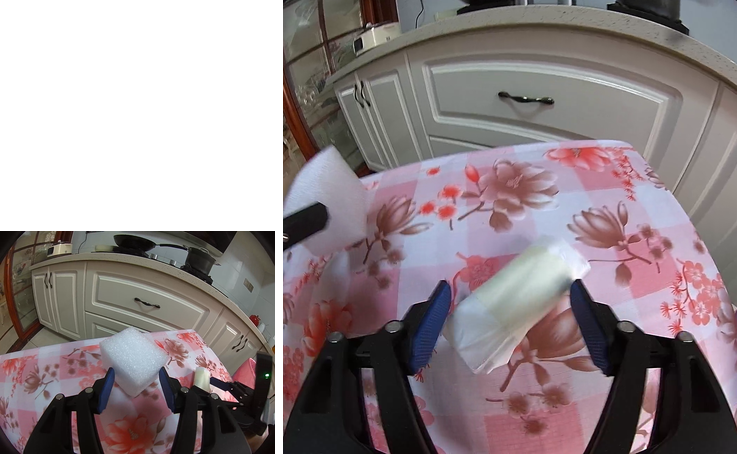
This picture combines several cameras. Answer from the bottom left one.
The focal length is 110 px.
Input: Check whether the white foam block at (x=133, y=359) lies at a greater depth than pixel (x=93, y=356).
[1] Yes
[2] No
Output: 2
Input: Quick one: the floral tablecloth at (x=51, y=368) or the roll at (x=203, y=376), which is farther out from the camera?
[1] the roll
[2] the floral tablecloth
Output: 1
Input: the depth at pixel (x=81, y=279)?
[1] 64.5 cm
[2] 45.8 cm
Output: 2
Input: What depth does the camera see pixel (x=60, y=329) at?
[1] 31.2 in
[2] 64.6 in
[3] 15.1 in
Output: 1
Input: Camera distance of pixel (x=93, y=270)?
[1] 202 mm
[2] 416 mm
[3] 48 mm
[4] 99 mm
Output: 2
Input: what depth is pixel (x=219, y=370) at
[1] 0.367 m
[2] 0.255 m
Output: 2
